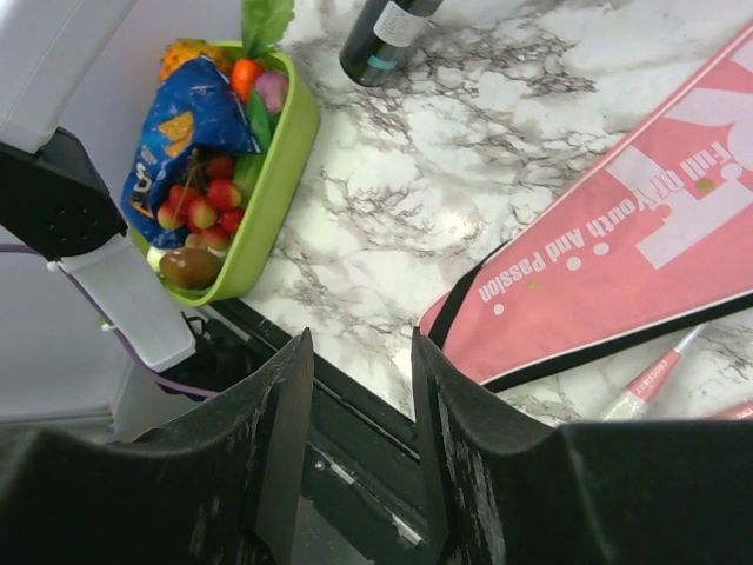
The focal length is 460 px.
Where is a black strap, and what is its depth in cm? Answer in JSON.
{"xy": [440, 328], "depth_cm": 46.0}
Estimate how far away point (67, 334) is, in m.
0.74
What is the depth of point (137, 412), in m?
0.78
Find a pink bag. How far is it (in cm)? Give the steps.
Position in the image: (639, 256)
Edges: (584, 175), (710, 318)
Span in the image = √((710 - 584)² + (318 - 175)²) = 191 px
True span ≈ 15.7 cm
Distance from the camera = focal length · true span / span in the image = 460 · 15.7 / 191 = 37.8 cm
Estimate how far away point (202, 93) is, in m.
0.58
